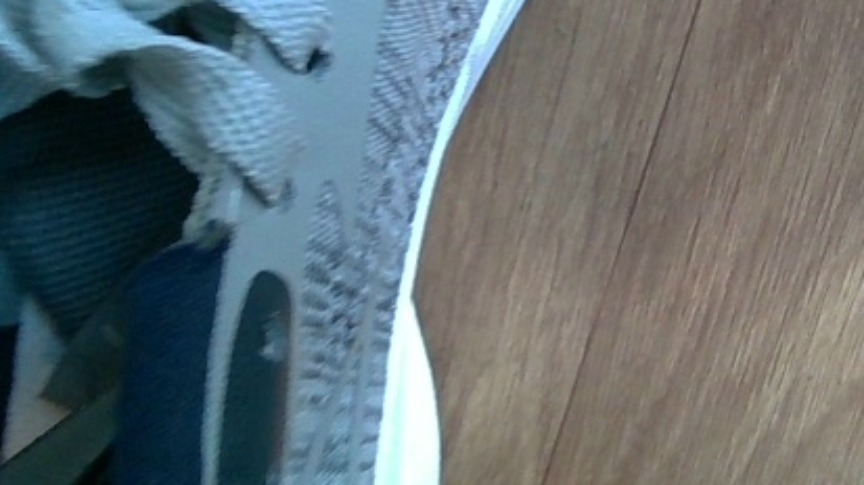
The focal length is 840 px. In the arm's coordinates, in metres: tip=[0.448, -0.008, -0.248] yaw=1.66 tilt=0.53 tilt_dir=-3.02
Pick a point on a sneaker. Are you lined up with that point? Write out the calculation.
Sneaker: pixel (377, 70)
Spot straight below the gripper: (542, 270)
Offset right in the image ≈ -0.022 m
Offset up in the image ≈ 0.032 m
Image right, in the arm's axes = (cos(yaw), sin(yaw)) = (cos(1.66), sin(1.66)) = (-0.089, 0.996)
Image up, in the arm's axes = (-sin(yaw), cos(yaw)) = (-0.996, -0.089)
Move = offset right × image right + offset up × image up = -0.022 × (-0.089, 0.996) + 0.032 × (-0.996, -0.089) = (-0.030, -0.025) m
Goal = tip + move = (0.448, -0.008) + (-0.030, -0.025) = (0.418, -0.033) m
Distance to move = √((-0.030)² + (-0.025)²) = 0.039 m
Lined up (within 0.02 m)? 0.039 ≥ 0.02, so no
